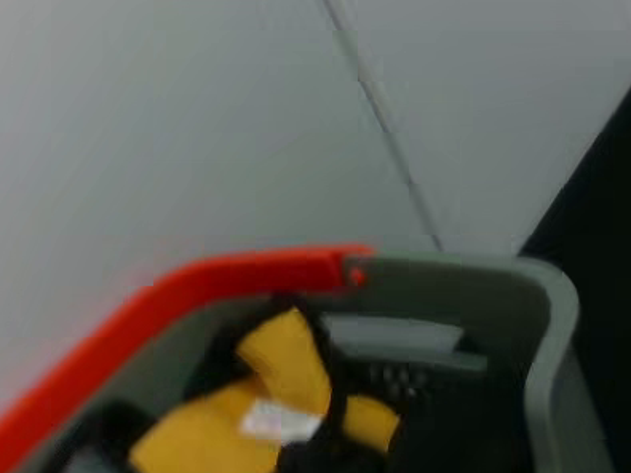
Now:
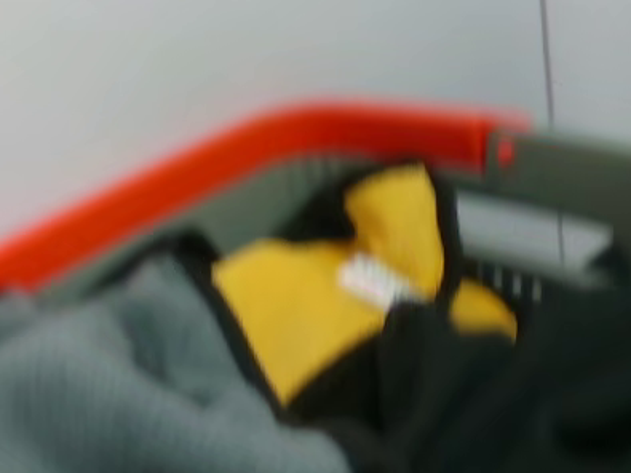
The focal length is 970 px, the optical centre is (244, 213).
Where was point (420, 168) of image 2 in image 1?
[292, 310]
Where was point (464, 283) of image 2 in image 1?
[350, 399]
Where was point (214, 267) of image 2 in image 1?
[131, 448]
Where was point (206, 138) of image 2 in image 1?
[109, 315]
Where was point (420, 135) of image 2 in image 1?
[289, 270]
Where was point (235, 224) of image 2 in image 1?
[156, 378]
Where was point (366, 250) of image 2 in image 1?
[263, 388]
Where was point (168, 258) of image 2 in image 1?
[89, 451]
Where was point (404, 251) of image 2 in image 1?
[294, 384]
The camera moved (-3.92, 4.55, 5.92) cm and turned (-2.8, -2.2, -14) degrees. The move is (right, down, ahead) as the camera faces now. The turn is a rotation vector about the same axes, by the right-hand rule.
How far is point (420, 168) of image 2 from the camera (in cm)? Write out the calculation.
Match in image 1: (292, 310)
Lens distortion: small
Without the rotation = (292, 310) rotated by (2.8, 2.2, 14) degrees = (310, 276)
Shift in x = 310 - 420 = -110 px
Pixels from centre = 310 - 244 = 66 px
Depth = (focal length × move right - pixels from centre × move ahead) / shift = (970 × (-3.92) - 66 × 5.92) / (-110) = (-3802.4 - 390.72) / (-110) = -4193.12 / (-110) = 38.1 cm
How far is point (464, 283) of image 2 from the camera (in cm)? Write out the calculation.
Match in image 1: (350, 399)
Lens distortion: small
Without the rotation = (350, 399) rotated by (2.8, 2.2, 14) degrees = (344, 376)
Shift in x = 344 - 464 = -120 px
Pixels from centre = 344 - 244 = 100 px
Depth = (focal length × move right - pixels from centre × move ahead) / shift = (970 × (-3.92) - 100 × 5.92) / (-120) = (-3802.4 - 592) / (-120) = -4394.4 / (-120) = 36.6 cm
